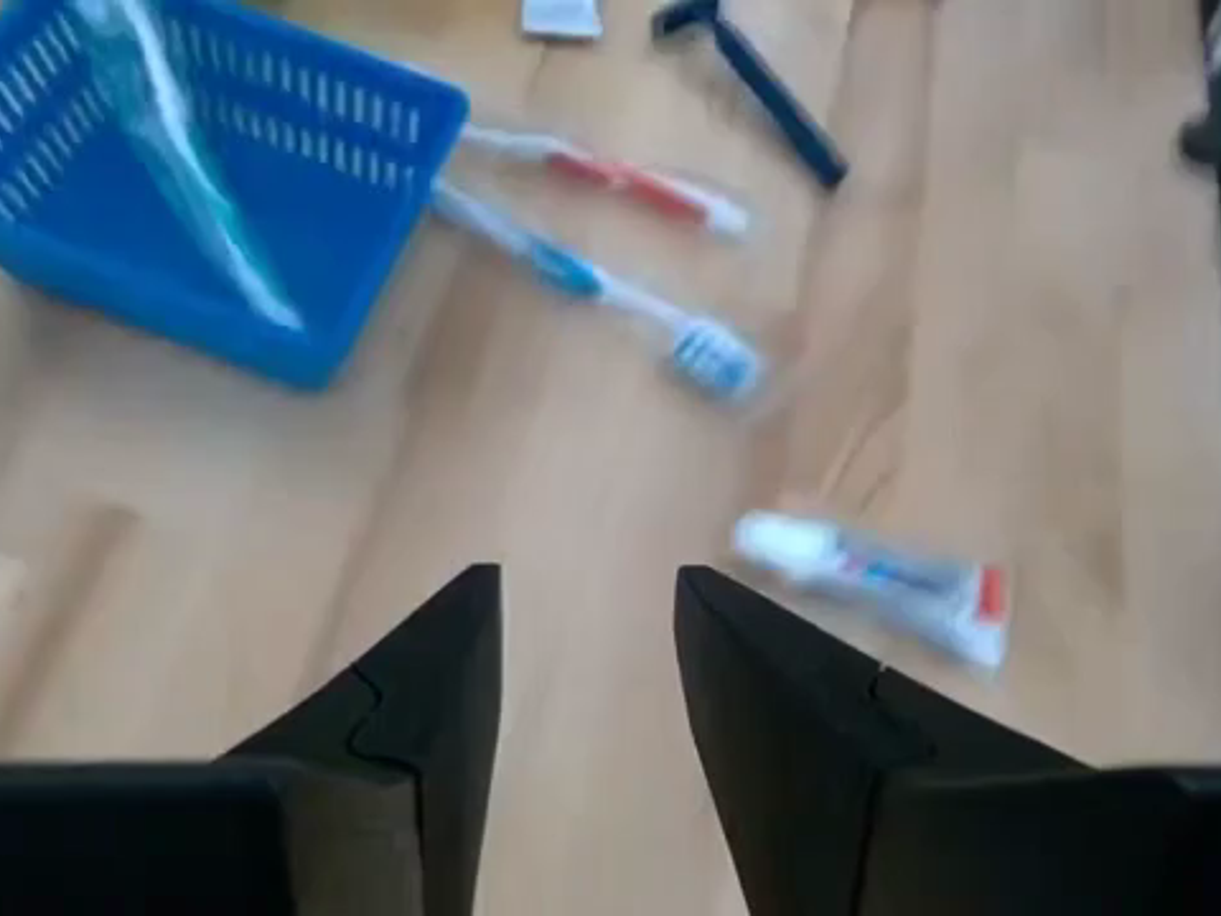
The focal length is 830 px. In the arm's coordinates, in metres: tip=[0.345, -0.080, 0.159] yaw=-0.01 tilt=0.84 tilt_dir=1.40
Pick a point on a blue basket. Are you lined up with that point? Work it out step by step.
Blue basket: pixel (80, 215)
Where the gripper would land if lowered vertically: (461, 767)
Error right in the image ≈ -0.149 m
Error up in the image ≈ 0.187 m
Image right, in the arm's axes = (cos(yaw), sin(yaw)) = (cos(-0.01), sin(-0.01)) = (1.000, -0.010)
Image up, in the arm's axes = (-sin(yaw), cos(yaw)) = (0.010, 1.000)
Move = error right * image right + error up * image up = -0.149 * (1.000, -0.010) + 0.187 * (0.010, 1.000) = (-0.147, 0.188) m
Goal = tip + move = (0.345, -0.080) + (-0.147, 0.188) = (0.198, 0.108) m
Length of the move = sqrt((-0.147)^2 + 0.188^2) = 0.239 m
Lined up (within 0.02 m)? 0.239 >= 0.02, so no
